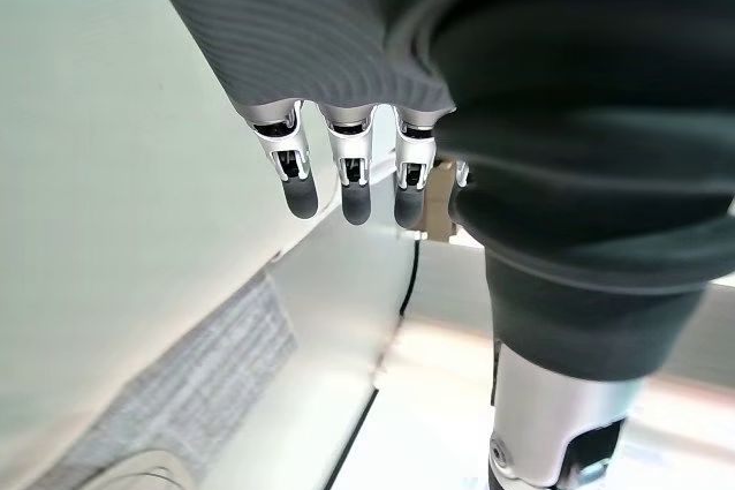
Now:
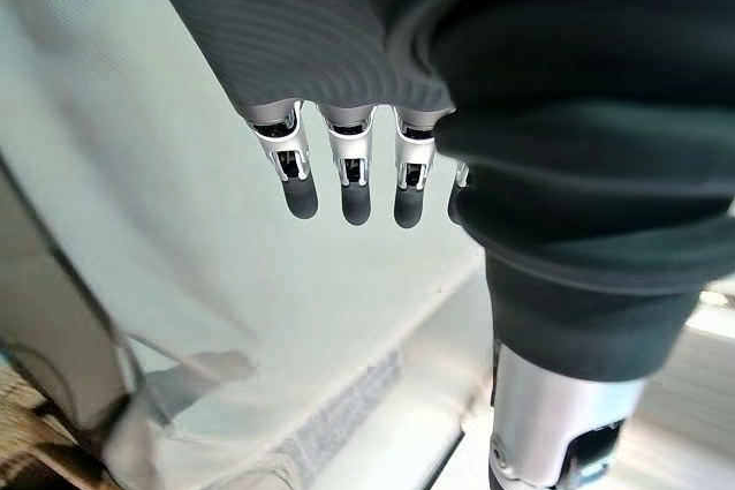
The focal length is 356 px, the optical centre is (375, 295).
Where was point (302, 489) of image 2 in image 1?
[193, 482]
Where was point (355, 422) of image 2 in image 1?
[249, 400]
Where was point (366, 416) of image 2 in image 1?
[262, 392]
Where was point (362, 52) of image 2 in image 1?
on the gripper
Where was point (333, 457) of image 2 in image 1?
[228, 441]
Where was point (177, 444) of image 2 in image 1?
out of view
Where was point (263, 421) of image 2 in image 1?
[19, 415]
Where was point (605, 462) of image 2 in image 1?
on the gripper
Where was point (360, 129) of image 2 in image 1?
on the gripper
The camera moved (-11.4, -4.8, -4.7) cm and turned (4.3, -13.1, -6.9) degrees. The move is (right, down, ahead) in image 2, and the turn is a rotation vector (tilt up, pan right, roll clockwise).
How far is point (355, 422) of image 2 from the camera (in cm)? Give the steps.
In image 1: (249, 400)
Lens distortion: small
Without the rotation = (249, 400) rotated by (-4.3, 13.1, 6.9) degrees = (321, 412)
Disparity in x = 321 − 355 = -34 px
Pixels from centre = 321 − 375 = -54 px
Depth = (focal length × move right − pixels from centre × move ahead) ÷ disparity = (356 × (-11.4) − (-54) × (-4.7)) ÷ (-34) = (-4058.4 − 253.8) ÷ (-34) = -4312.2 ÷ (-34) = 126.8 cm
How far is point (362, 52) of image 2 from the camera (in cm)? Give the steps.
In image 1: it moves with the camera, so can't triangulate
Estimated depth ≈ 6.3 cm
